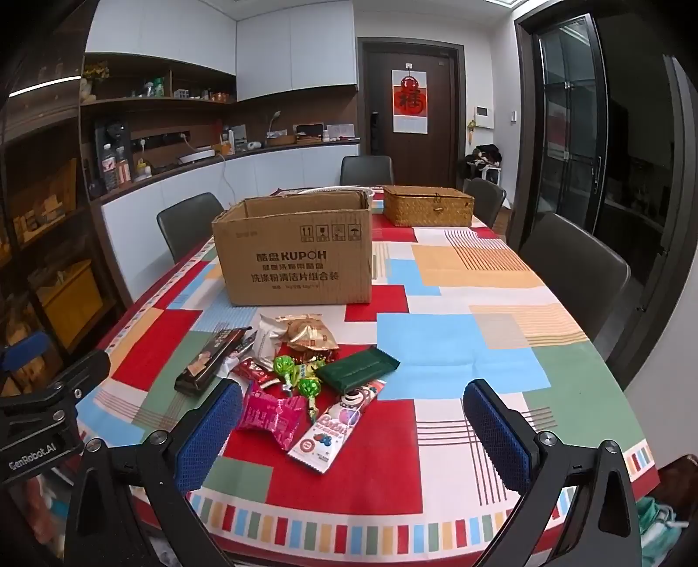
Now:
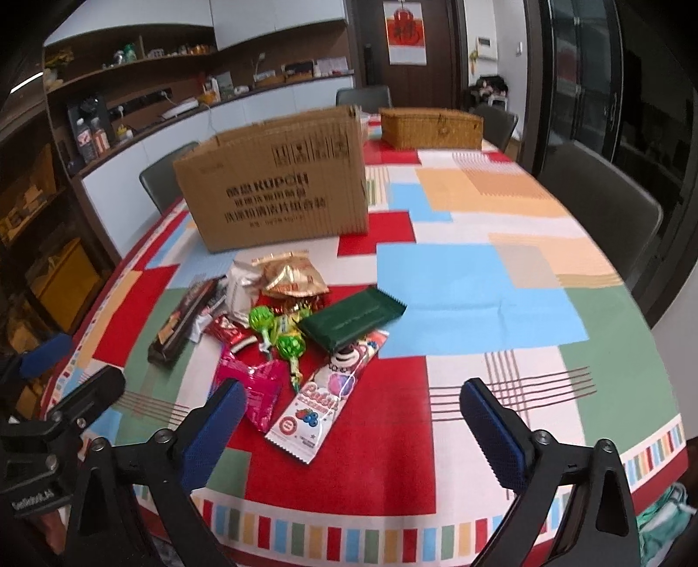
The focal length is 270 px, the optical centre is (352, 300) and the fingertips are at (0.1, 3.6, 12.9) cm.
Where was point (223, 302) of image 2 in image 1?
[249, 348]
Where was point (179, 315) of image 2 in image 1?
[210, 354]
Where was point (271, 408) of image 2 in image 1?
[293, 432]
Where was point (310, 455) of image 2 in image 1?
[324, 467]
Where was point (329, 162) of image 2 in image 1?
[344, 244]
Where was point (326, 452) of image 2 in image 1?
[336, 466]
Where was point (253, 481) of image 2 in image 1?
[274, 489]
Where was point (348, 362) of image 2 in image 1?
[355, 401]
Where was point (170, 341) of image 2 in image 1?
[201, 374]
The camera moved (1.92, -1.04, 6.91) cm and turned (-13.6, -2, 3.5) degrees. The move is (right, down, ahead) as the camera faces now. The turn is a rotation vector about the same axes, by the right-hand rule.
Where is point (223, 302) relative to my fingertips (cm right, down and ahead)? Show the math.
In image 1: (249, 348)
Lens distortion: too large to triangulate
Depth by eye ~ 26.4 cm
Right of the camera ~ -13.8 cm
Down from the camera ~ 0.2 cm
Offset = (right, down, depth) - fingertips = (-13.8, 0.2, 26.4) - (0.1, 3.6, 12.9) = (-13.9, -3.4, 13.5) cm
Between the fingers? no
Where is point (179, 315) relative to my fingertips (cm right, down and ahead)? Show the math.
In image 1: (210, 354)
Lens distortion: too large to triangulate
Depth by eye ~ 24.3 cm
Right of the camera ~ -18.4 cm
Down from the camera ~ 1.5 cm
Offset = (right, down, depth) - fingertips = (-18.4, 1.5, 24.3) - (0.1, 3.6, 12.9) = (-18.5, -2.1, 11.4) cm
Between the fingers? no
